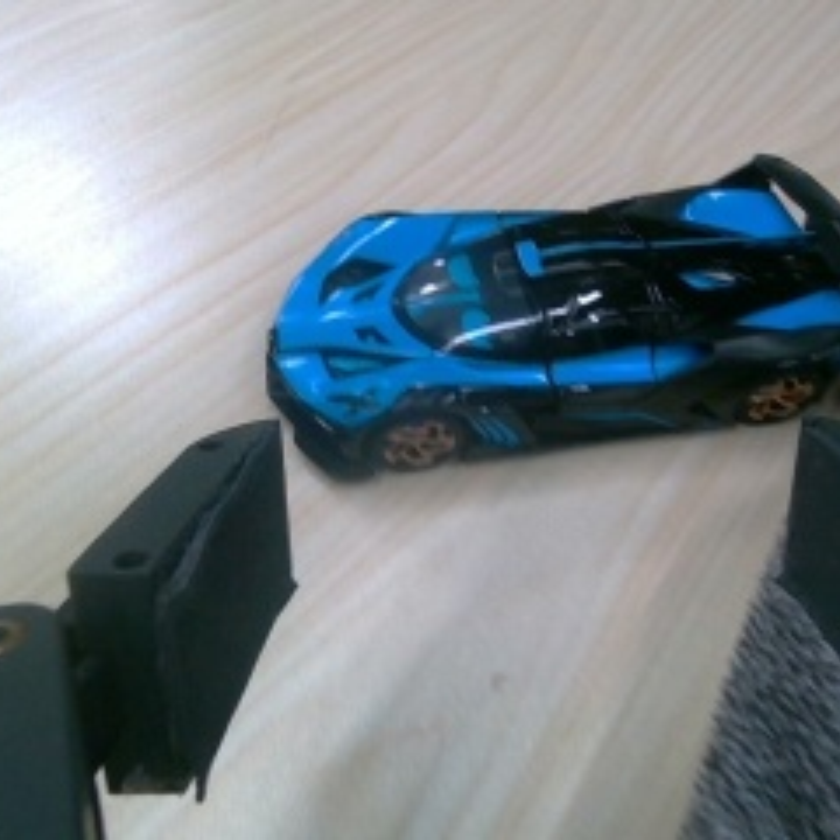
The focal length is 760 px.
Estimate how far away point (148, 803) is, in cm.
13.5
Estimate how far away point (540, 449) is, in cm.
18.9
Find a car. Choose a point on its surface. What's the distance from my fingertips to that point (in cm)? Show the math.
Where the fingertips would meet: at (530, 471), depth ≈ 11.4 cm
Car: at (565, 323), depth ≈ 17.7 cm
Forward = object depth - fingertip depth = 17.7 - 11.4 = 6.3 cm
Right of the fingertips ≈ 1.3 cm
Down from the fingertips ≈ -3.0 cm
Total distance = √(forward² + right² + down²) = √(6.3² + 1.3² + (-3.0)²) = 7.1 cm
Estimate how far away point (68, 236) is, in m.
0.224
